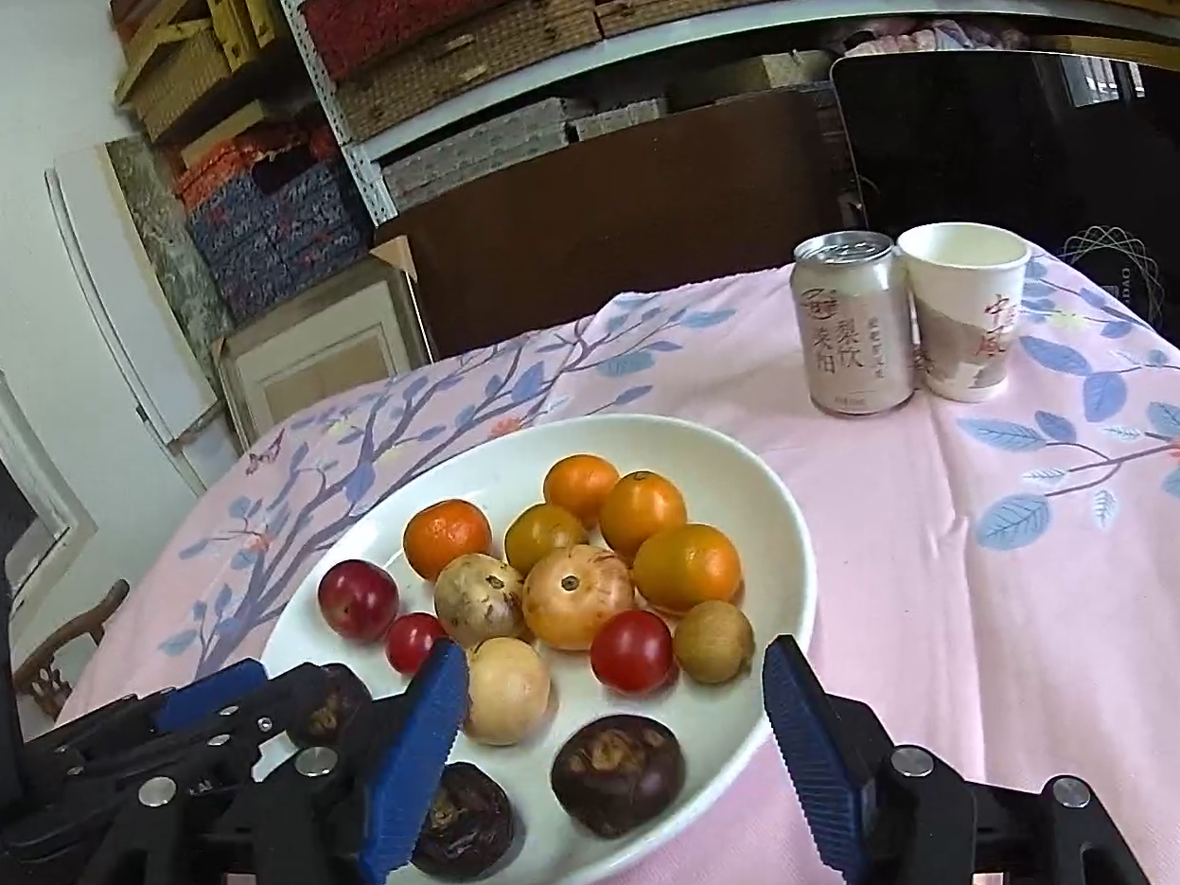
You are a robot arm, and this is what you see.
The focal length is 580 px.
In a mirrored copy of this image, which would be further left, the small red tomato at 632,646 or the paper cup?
The paper cup

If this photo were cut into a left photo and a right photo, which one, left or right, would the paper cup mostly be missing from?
Left

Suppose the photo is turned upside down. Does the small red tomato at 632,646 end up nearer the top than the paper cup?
Yes

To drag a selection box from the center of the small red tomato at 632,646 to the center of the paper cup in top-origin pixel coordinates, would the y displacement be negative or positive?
Negative

